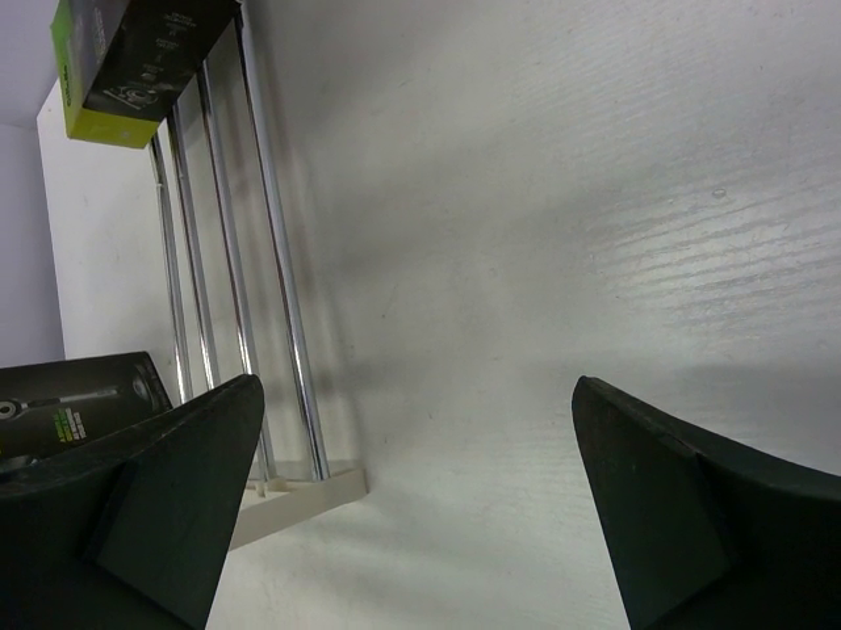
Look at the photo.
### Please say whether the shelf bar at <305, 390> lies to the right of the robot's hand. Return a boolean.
false

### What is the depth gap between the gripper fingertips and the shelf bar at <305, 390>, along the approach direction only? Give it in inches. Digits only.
3

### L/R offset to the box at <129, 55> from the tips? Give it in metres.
left: 0.18

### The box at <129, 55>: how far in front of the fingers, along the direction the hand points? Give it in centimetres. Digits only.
24

